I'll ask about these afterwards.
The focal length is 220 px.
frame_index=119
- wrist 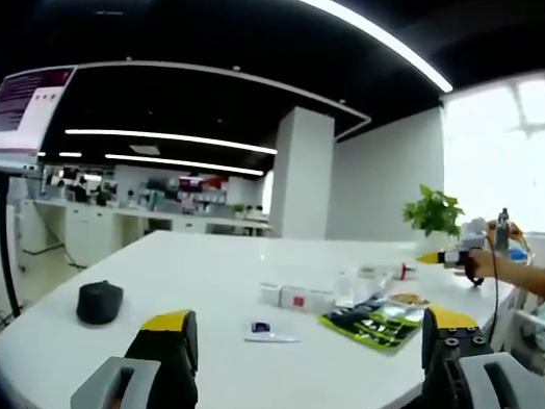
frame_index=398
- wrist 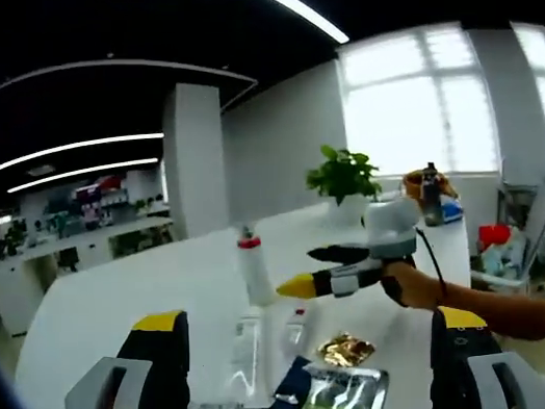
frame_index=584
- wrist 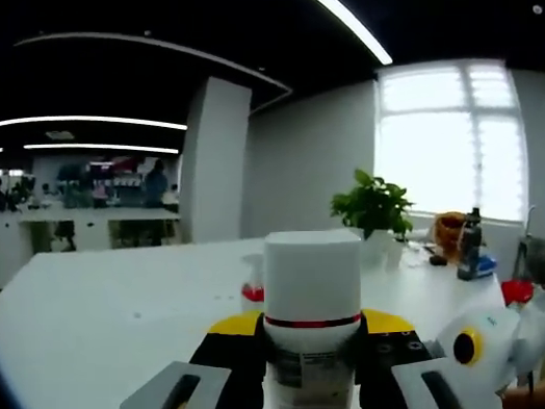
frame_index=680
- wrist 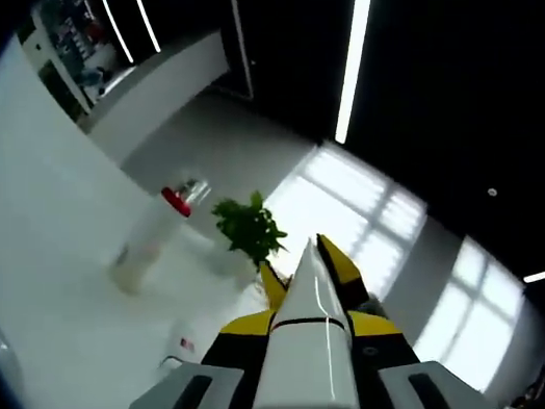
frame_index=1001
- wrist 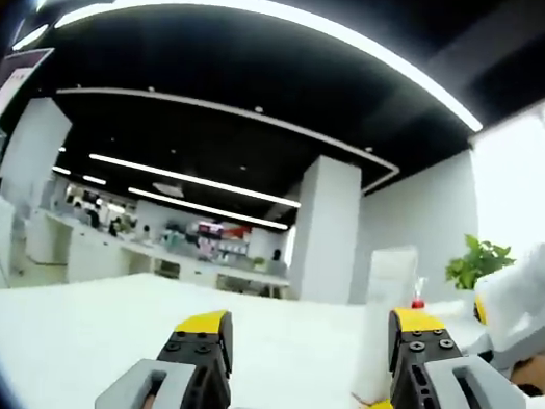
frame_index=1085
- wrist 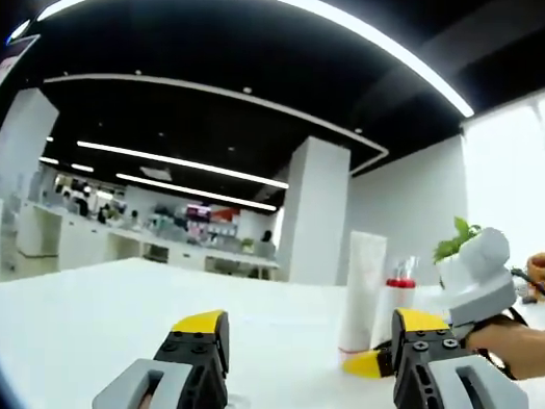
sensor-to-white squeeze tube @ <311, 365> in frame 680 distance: 0.055 meters.
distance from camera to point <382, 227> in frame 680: 2.315 meters.
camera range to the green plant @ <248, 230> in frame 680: 0.923 meters.
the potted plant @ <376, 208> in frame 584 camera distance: 0.801 meters.
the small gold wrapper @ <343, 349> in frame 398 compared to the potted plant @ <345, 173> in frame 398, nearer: The small gold wrapper.
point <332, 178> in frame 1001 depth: 3.144 meters.
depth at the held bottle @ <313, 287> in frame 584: 0.083 meters.
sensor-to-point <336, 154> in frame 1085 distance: 3.202 meters.
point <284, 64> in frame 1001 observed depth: 2.012 meters.
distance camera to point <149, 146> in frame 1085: 4.236 meters.
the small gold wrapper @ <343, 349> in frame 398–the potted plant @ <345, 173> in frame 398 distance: 0.828 meters.
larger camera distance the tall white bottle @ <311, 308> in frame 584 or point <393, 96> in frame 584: Point <393, 96> in frame 584.
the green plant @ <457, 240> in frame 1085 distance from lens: 0.673 meters.
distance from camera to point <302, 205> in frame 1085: 2.960 meters.
